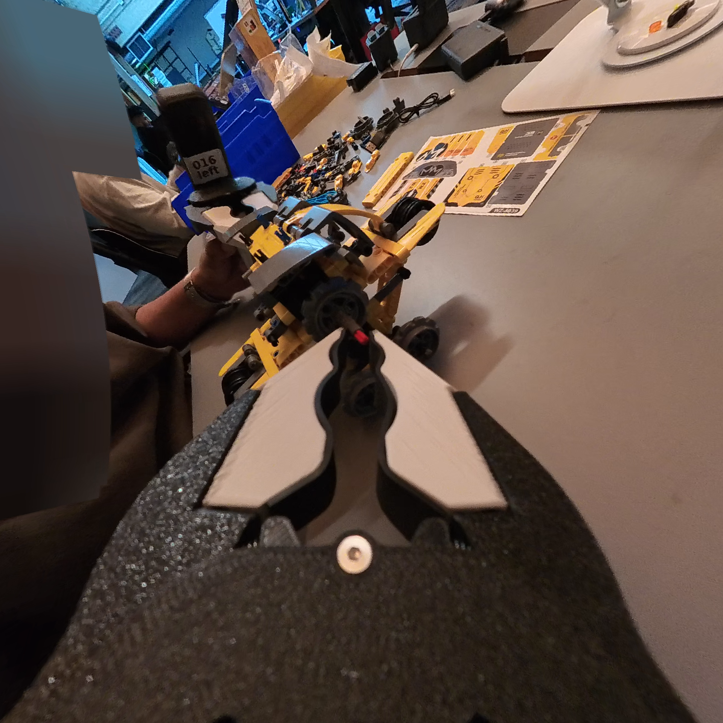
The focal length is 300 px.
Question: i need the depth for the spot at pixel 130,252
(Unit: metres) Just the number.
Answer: 1.062

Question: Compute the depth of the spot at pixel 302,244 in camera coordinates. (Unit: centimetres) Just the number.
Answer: 14.5

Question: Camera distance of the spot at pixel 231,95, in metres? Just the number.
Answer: 1.613

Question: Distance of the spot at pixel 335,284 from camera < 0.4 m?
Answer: yep

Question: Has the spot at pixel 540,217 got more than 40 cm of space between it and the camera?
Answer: nope

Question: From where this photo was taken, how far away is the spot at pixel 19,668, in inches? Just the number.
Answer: 8.1

